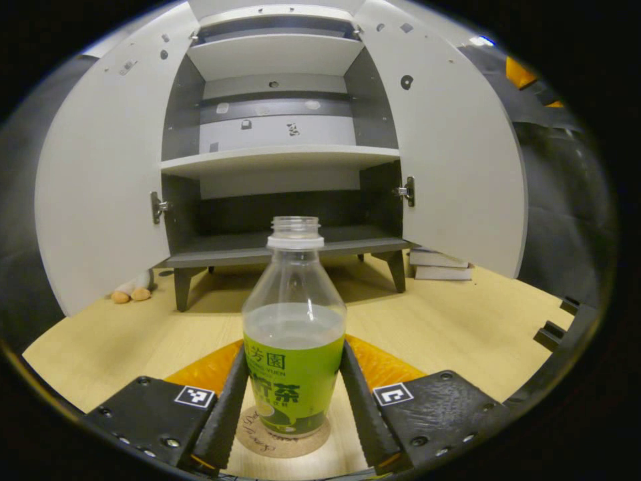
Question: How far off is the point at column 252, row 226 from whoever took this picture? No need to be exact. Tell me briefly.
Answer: Maybe 565 millimeters.

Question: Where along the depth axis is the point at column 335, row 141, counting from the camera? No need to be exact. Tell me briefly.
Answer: 591 millimeters from the camera.

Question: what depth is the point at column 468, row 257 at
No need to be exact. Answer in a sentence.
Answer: I'd say 237 millimeters.

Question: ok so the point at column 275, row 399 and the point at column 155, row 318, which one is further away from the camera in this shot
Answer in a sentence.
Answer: I'd go with the point at column 155, row 318.

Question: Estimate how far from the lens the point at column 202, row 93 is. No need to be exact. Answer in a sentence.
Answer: The depth is 445 millimeters.

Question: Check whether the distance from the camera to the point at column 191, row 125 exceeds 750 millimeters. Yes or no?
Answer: no

